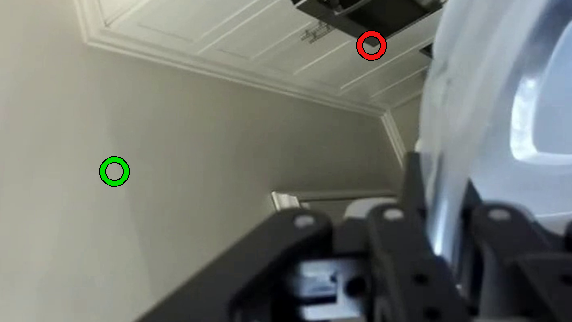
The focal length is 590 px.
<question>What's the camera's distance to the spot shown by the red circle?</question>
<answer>3.18 meters.</answer>
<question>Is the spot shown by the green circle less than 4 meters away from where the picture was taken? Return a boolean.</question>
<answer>True</answer>
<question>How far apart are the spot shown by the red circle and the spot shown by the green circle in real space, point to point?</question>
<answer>1.51 meters.</answer>
